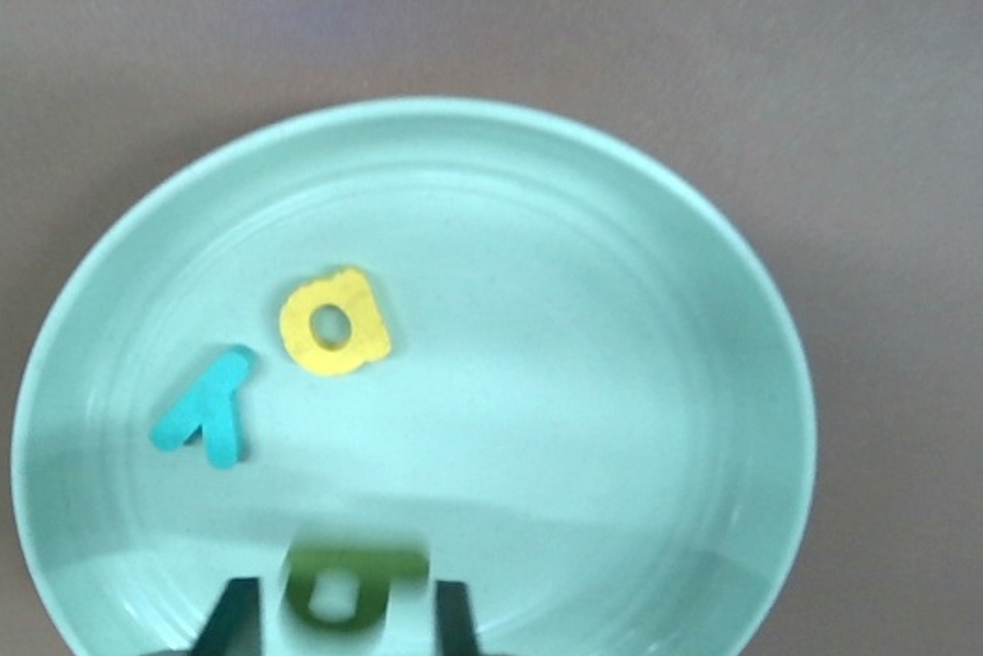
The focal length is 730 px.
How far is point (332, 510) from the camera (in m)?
0.204
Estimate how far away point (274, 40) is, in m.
0.167
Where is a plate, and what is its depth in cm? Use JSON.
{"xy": [583, 426], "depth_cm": 19.8}
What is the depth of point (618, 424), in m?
0.198
